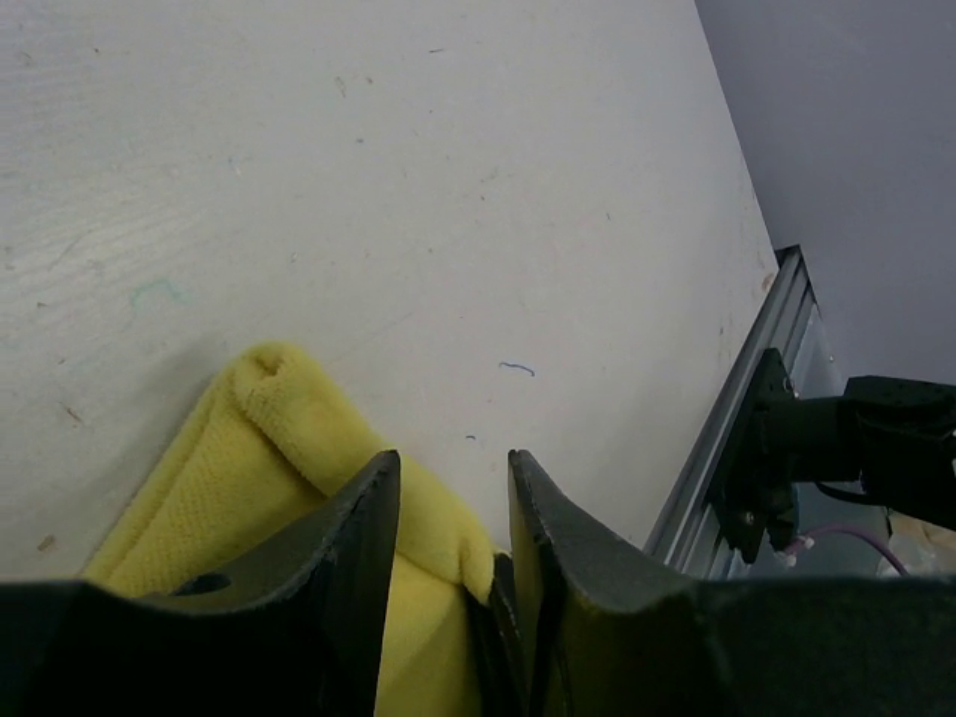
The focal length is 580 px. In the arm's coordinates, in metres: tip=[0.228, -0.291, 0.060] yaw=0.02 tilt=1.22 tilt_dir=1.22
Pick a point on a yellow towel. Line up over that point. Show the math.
Yellow towel: pixel (274, 439)
Going straight down, the gripper lands at: (334, 466)
Error right in the picture ≈ -0.031 m
Error up in the picture ≈ 0.005 m
Picture right, in the arm's axes = (cos(yaw), sin(yaw)) = (cos(0.02), sin(0.02)) = (1.000, 0.020)
Picture up, in the arm's axes = (-sin(yaw), cos(yaw)) = (-0.020, 1.000)
Move = error right * picture right + error up * picture up = -0.031 * (1.000, 0.020) + 0.005 * (-0.020, 1.000) = (-0.031, 0.004) m
Goal = tip + move = (0.228, -0.291) + (-0.031, 0.004) = (0.197, -0.287) m
Length of the move = sqrt((-0.031)^2 + 0.004^2) = 0.031 m
Lined up to begin with (within 0.02 m)? 0.031 >= 0.02, so no
